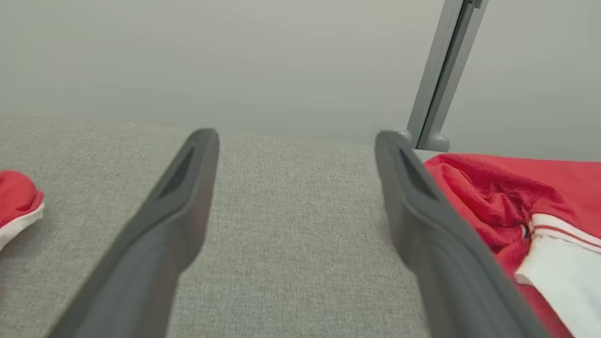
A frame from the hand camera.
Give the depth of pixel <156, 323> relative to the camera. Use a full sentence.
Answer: By my estimate, pixel <156, 323> is 73 mm from the camera.
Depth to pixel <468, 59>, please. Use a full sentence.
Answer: In camera coordinates, pixel <468, 59> has a depth of 668 mm.
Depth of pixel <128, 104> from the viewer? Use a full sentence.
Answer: In camera coordinates, pixel <128, 104> has a depth of 695 mm.
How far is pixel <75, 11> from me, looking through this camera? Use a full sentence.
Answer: Seen from the camera, pixel <75, 11> lies at a depth of 605 mm.
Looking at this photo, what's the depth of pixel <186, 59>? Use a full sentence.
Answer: The distance between the lens and pixel <186, 59> is 653 mm.
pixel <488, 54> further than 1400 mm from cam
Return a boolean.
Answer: False
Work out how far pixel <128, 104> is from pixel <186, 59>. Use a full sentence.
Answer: distance from pixel <128, 104> to pixel <186, 59> is roughly 133 mm
